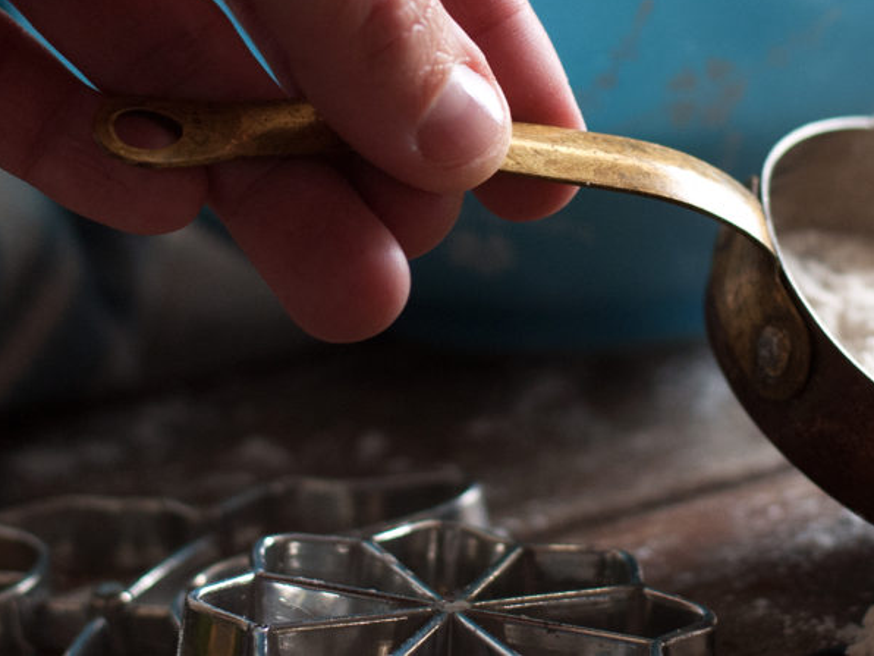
Question: Measure the metal cookie cutter seen at (440,598) for me, longest side.
Answer: Approx. 70 mm.

Question: Estimate depth: the metal cookie cutter seen at (440,598).
Answer: Approx. 277 mm.

Question: The measuring cup handle seen at (521,159): how long?
Answer: Approx. 88 mm.

